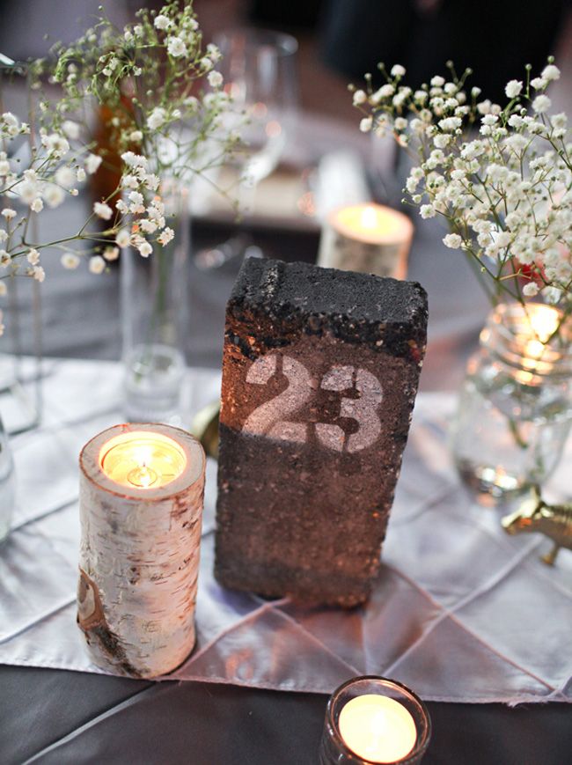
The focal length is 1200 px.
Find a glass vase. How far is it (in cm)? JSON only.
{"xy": [157, 319], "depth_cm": 88.3}
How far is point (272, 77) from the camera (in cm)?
101.9
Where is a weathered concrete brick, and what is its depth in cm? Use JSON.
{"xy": [312, 425], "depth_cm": 67.7}
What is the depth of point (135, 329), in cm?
88.4
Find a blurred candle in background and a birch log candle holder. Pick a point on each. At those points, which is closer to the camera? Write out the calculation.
Blurred candle in background: pixel (367, 240), depth ≈ 86.5 cm
Birch log candle holder: pixel (139, 547), depth ≈ 63.1 cm
Depths: 63.1 < 86.5
Answer: birch log candle holder
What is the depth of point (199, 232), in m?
1.124
